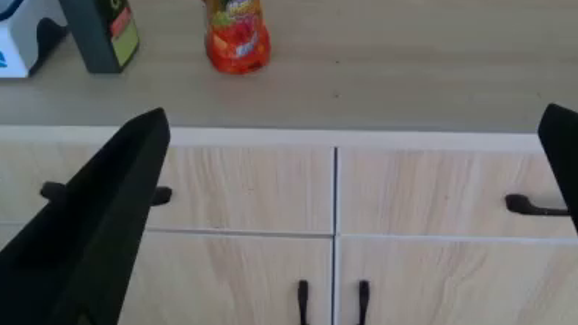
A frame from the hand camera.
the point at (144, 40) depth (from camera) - 54.0 cm
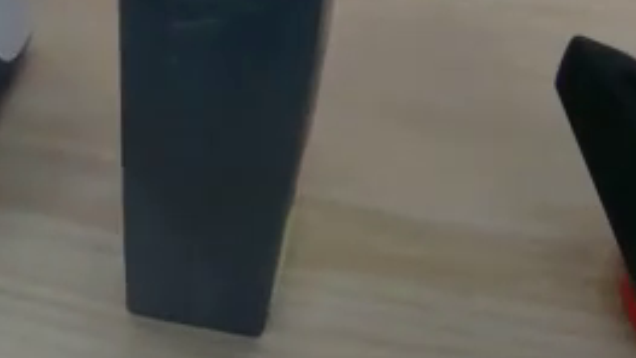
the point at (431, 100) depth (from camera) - 26.6 cm
